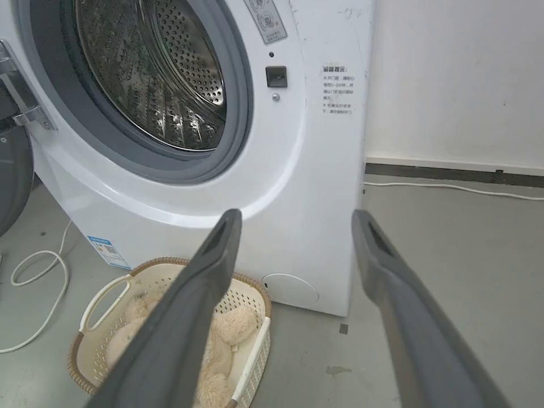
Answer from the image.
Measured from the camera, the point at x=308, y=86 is 274 millimeters away.
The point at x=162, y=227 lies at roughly 530 millimeters from the camera.
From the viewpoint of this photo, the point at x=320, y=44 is 247 millimeters away.
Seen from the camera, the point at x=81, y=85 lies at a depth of 463 millimeters.
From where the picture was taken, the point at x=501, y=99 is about 659 millimeters away.
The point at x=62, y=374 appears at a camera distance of 567 millimeters.
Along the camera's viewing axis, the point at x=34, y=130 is 471 millimeters out.
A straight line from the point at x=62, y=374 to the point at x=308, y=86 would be 716 millimeters long.
